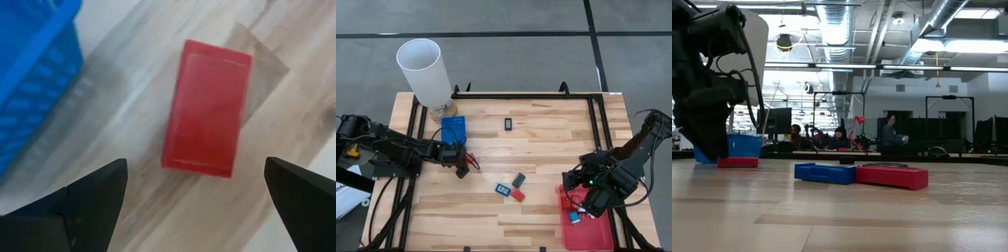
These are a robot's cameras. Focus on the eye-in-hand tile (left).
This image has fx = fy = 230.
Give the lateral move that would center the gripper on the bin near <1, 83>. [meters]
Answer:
Left by 0.064 meters.
